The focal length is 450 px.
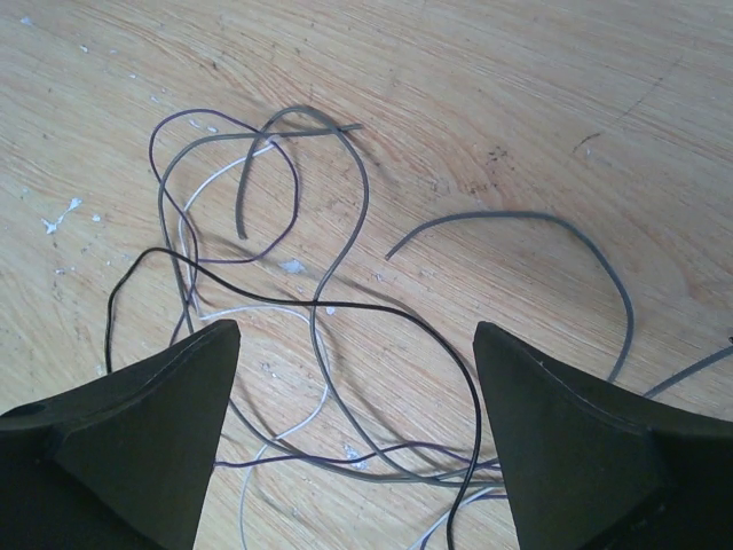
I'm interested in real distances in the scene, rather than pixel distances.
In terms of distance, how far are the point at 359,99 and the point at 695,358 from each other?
0.215 meters

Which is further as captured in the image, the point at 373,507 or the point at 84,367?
the point at 84,367

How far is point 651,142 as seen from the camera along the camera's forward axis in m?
0.211

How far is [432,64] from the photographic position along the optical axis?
0.244 metres

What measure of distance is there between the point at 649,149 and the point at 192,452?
228mm

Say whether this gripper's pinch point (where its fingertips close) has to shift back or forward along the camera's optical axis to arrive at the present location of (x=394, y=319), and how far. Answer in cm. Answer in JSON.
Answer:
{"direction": "forward", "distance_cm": 9.9}

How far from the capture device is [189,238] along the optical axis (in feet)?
0.958

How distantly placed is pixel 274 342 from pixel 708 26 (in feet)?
0.888

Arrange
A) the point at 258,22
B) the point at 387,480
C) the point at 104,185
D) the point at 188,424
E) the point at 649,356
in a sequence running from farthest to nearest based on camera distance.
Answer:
the point at 104,185
the point at 258,22
the point at 387,480
the point at 649,356
the point at 188,424

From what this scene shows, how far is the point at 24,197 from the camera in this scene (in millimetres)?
339

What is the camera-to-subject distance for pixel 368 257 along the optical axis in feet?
0.832

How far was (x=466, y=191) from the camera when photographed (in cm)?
23.7

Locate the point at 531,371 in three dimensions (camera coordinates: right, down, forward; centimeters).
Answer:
(3.7, 2.1, 10.2)

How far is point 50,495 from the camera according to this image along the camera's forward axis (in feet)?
0.198

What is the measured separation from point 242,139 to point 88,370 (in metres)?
0.197

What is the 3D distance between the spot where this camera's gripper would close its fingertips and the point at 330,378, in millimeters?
118

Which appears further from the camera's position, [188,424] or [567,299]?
[567,299]

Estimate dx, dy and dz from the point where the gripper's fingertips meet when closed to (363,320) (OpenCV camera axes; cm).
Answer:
(0.3, 0.6, 10.5)

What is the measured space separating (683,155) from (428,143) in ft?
0.395

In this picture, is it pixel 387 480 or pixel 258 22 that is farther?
pixel 258 22

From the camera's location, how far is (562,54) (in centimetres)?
22.3

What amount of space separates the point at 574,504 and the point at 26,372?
0.391 m

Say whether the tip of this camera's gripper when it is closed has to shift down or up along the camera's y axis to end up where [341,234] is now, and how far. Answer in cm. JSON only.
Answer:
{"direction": "up", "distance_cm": 4.3}

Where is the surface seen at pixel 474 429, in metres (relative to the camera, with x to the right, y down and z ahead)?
(0.055, 0.079, 0.233)

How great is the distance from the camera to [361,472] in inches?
9.93

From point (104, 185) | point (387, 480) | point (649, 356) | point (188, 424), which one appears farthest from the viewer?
point (104, 185)

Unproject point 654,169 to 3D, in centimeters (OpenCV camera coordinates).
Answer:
(13.5, -5.1, 21.0)
